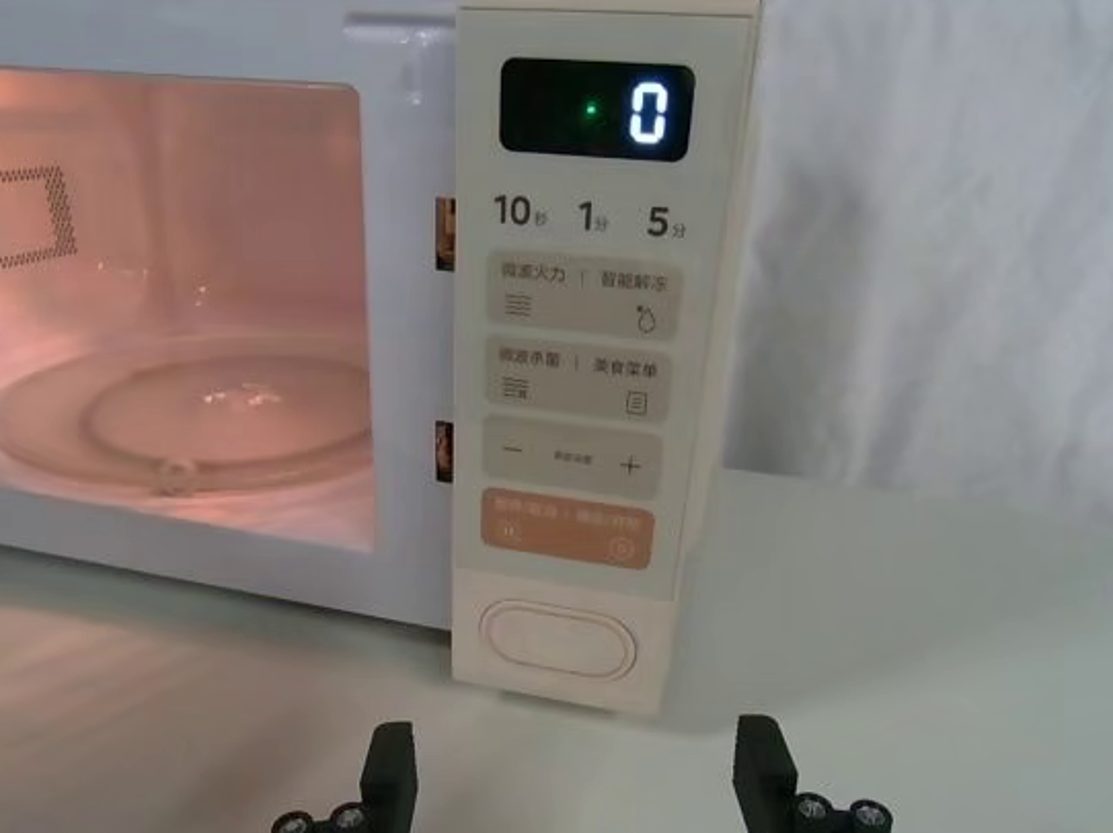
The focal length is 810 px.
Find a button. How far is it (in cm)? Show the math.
Pixel: (557, 643)
Endpoints: (482, 625), (635, 653)
Apparent size = √((635 - 482)² + (653 - 625)²) = 156 px
Actual size ≈ 5.7 cm
Depth = focal length · actual size / apparent size = 810 · 5.7 / 156 = 29.6 cm
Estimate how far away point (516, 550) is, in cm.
28.1
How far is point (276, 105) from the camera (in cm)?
54.9
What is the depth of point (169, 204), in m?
0.573
